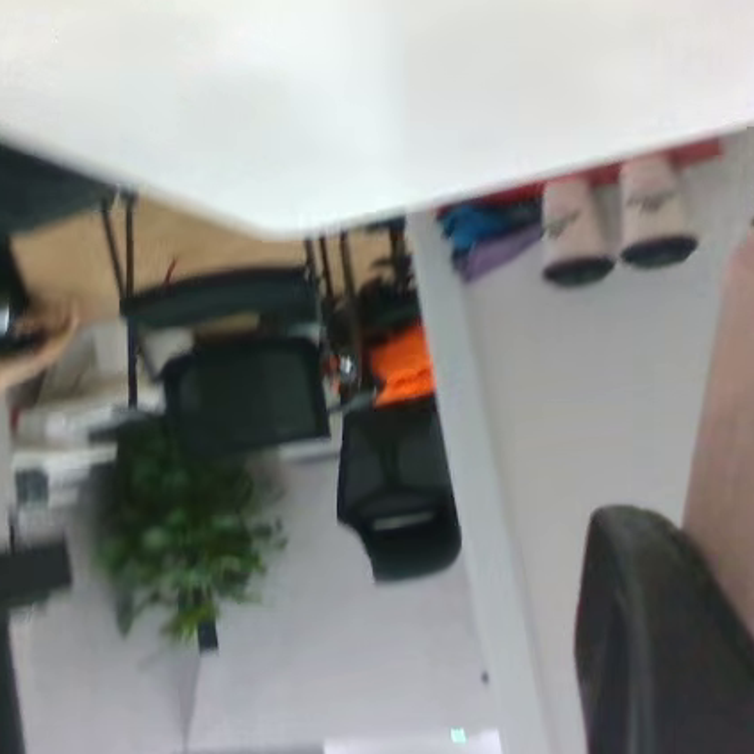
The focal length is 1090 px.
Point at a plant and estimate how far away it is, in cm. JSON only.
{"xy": [186, 530], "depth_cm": 314.6}
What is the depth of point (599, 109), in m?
0.465
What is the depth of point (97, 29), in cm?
31.5
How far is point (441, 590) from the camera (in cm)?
296.1
